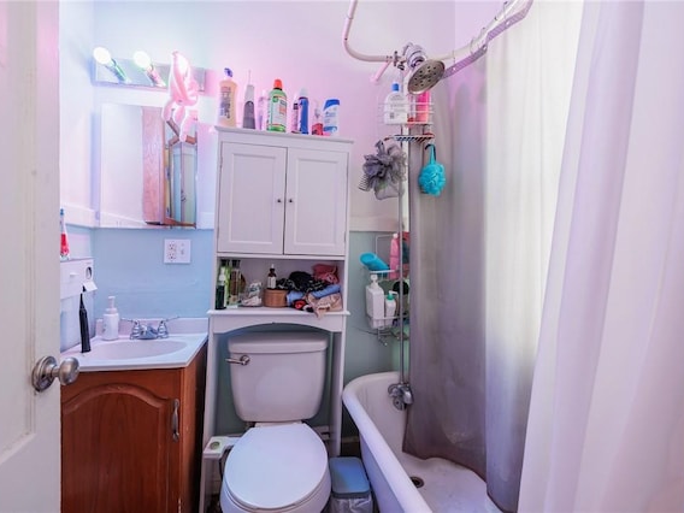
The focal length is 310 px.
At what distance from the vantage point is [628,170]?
520mm

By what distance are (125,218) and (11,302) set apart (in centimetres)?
119

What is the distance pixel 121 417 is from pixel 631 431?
1.46 metres

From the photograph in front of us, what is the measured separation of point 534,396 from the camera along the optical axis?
0.64m

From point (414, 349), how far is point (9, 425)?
1.37 m

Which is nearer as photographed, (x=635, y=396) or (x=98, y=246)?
(x=635, y=396)

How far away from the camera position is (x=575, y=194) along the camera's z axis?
0.59 meters

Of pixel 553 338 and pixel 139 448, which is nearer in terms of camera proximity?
pixel 553 338

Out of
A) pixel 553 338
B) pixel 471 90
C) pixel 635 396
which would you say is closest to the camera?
pixel 635 396

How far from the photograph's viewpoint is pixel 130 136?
60.1 inches

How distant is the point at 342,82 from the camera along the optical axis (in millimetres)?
1777

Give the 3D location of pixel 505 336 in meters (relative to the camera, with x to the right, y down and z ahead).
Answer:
(0.59, 0.29, 1.16)

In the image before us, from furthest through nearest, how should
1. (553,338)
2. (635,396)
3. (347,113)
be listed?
(347,113)
(553,338)
(635,396)

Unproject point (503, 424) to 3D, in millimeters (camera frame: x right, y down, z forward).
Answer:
(560, 583, 1114)

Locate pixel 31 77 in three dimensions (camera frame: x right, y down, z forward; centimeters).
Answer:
(-55, -32, 53)

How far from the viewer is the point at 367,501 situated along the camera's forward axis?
1250 mm

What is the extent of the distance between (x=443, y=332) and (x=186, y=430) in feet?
3.97

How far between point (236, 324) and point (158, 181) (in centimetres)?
83

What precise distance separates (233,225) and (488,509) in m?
1.55

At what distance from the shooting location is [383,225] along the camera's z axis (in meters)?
1.79

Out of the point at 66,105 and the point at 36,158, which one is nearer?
the point at 36,158

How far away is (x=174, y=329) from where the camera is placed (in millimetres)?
1571

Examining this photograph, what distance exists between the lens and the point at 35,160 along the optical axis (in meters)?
0.54
